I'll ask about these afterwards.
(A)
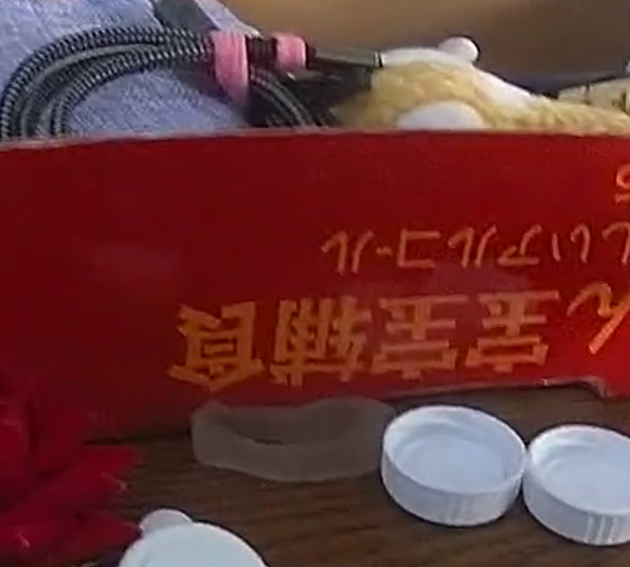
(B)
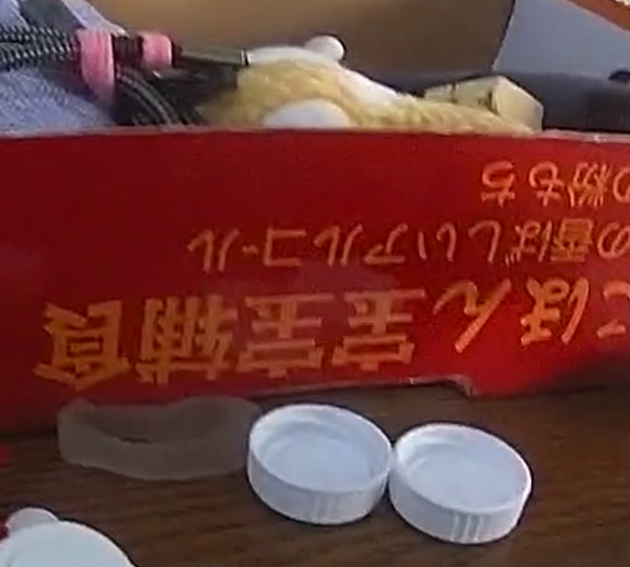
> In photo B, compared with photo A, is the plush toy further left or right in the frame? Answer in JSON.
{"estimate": "left"}
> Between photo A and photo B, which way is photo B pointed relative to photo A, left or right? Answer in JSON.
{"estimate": "right"}
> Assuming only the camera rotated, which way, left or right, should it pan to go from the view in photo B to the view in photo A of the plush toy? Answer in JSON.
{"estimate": "left"}
